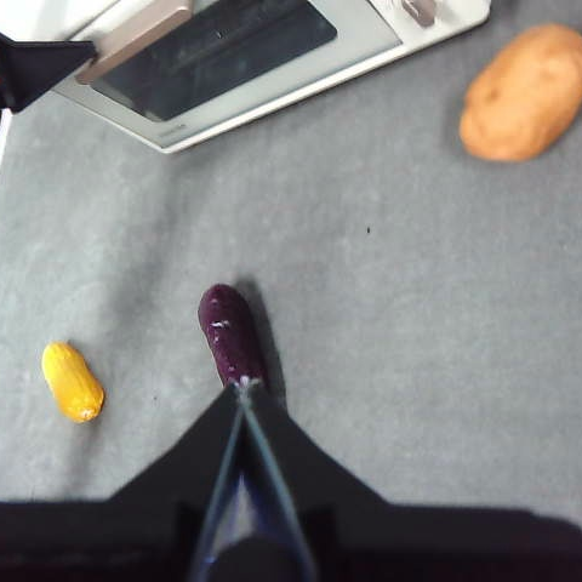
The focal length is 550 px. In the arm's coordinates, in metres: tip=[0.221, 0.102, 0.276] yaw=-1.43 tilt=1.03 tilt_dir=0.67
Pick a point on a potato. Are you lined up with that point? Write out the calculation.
Potato: at (523, 102)
Spot straight below the gripper: (540, 495)
Error right in the image ~ 0.054 m (measured in the arm's xy plane; from this camera angle, the point appears left of the landing spot)
Error up in the image ~ 0.220 m
Image right, in the arm's axes = (cos(yaw), sin(yaw)) = (cos(-1.43), sin(-1.43)) = (0.140, -0.990)
Image up, in the arm's axes = (-sin(yaw), cos(yaw)) = (0.990, 0.140)
Move = error right * image right + error up * image up = 0.054 * (0.140, -0.990) + 0.220 * (0.990, 0.140) = (0.225, -0.023) m
New position = tip + move = (0.221, 0.102) + (0.225, -0.023) = (0.446, 0.079) m
Distance to move = sqrt(0.225**2 + (-0.023)**2) = 0.226 m
Lined up (within 0.02 m)? 0.226 >= 0.02, so no
